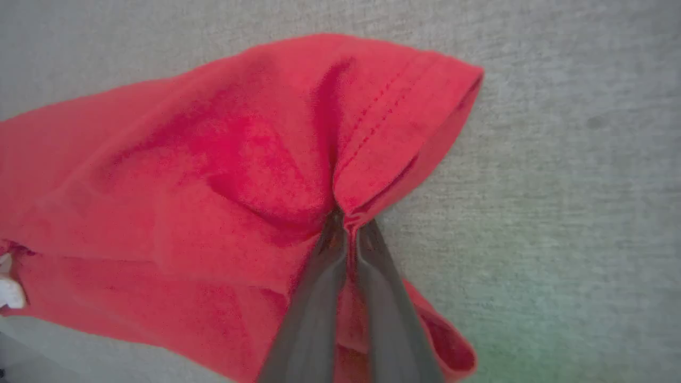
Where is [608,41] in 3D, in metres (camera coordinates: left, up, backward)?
(-0.069, 0.039, -0.065)

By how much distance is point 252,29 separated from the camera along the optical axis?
0.11m

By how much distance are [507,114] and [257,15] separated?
0.328ft

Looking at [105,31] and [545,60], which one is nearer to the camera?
[545,60]

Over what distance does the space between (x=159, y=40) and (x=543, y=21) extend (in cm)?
16.0

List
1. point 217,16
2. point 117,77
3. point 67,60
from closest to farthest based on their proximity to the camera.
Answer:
point 217,16 → point 117,77 → point 67,60

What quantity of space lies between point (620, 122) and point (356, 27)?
0.08 metres

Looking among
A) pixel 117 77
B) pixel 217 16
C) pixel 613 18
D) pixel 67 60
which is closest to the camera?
pixel 613 18

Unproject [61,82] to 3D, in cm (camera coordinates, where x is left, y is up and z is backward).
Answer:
(18.8, 7.2, -16.7)

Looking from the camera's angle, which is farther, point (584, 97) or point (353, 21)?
point (353, 21)

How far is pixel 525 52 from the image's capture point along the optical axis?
0.07 m

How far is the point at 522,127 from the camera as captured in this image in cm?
7.4

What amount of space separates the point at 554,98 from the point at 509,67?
1.5cm

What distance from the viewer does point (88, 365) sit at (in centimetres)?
17.3

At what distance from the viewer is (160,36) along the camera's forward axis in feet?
0.42

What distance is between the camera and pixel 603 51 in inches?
2.57

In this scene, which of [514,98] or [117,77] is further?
[117,77]

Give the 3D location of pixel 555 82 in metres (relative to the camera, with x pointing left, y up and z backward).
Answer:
(-0.058, 0.029, -0.070)

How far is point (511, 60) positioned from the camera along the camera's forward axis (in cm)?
7.4

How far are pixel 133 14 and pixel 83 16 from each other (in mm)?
61

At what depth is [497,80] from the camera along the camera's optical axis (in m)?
0.07

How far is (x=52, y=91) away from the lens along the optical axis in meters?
0.17
